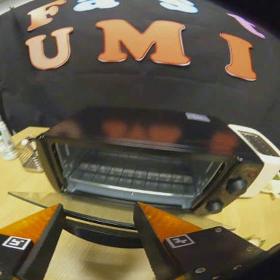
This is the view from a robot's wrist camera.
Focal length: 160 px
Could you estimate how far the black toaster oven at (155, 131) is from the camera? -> Roughly 28.0cm.
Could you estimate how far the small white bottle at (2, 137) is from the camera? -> Roughly 41.0cm.
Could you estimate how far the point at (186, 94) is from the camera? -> Roughly 62.2cm.
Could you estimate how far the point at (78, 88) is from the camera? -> Roughly 66.9cm.
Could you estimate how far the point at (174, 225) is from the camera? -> Roughly 10.2cm.
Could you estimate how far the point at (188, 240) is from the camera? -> Roughly 7.4cm.
